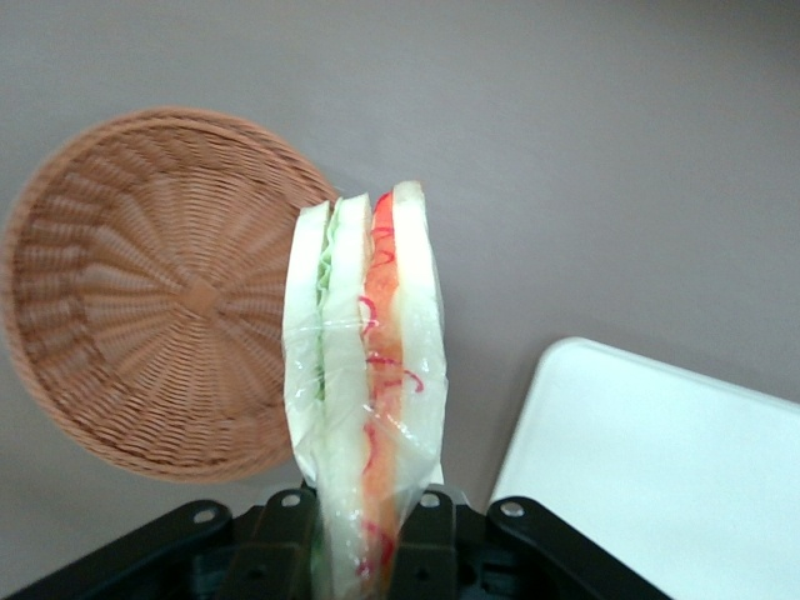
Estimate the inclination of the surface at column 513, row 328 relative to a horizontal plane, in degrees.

0 deg.

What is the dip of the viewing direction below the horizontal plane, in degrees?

84 deg.

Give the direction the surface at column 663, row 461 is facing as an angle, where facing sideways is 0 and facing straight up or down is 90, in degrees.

89 deg.

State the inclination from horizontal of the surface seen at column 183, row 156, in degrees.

62 deg.

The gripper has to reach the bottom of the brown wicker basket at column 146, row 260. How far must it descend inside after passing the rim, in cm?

4.4 cm.

